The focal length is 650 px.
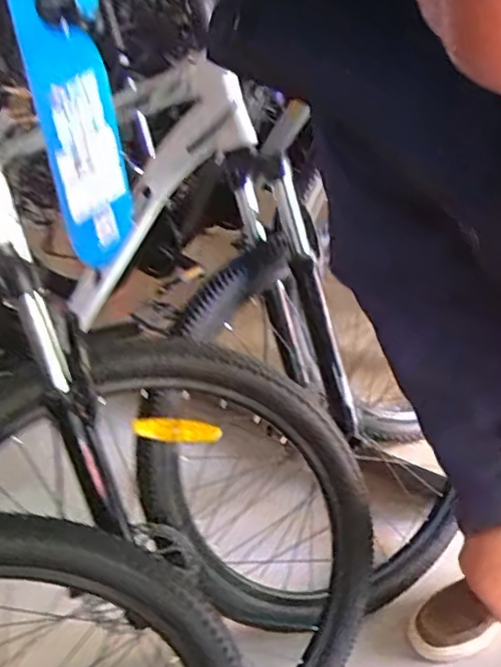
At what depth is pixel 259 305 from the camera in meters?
1.018

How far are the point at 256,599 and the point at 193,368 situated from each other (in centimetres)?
36.2

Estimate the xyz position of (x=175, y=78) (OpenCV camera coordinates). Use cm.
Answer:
(-10.0, -34.4, 88.5)

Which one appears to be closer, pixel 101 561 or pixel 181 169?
pixel 101 561

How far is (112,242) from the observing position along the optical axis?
2.128 ft

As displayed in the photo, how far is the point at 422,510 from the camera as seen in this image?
121.9cm

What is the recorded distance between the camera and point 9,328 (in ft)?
4.339

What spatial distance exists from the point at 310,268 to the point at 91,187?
364mm

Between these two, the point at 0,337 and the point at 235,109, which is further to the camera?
the point at 0,337

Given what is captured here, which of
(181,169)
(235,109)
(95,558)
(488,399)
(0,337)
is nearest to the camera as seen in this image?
(488,399)

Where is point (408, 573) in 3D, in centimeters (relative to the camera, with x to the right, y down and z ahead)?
(27.3, 41.5, 109.8)

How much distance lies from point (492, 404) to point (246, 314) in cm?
53.1

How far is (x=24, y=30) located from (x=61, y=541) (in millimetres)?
436

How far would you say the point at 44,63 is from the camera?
517mm

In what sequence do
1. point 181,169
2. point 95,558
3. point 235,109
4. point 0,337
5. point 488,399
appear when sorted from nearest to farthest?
point 488,399 < point 95,558 < point 235,109 < point 181,169 < point 0,337

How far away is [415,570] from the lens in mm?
1100

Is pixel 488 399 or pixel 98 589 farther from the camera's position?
pixel 98 589

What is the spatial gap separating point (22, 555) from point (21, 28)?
44.8 cm

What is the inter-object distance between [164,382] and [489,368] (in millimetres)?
405

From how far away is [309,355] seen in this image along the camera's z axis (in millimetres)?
1034

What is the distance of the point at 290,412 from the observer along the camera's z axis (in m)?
0.871

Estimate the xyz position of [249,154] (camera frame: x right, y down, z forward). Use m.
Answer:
(0.000, -0.255, 0.930)

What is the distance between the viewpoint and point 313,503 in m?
1.024
